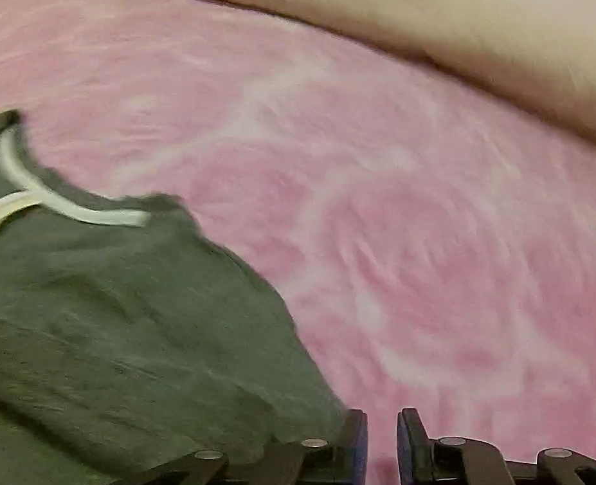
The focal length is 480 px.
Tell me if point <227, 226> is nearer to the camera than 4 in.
No.

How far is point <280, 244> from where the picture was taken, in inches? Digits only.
9.7

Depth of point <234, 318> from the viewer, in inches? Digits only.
7.1

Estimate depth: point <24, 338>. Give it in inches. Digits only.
6.1

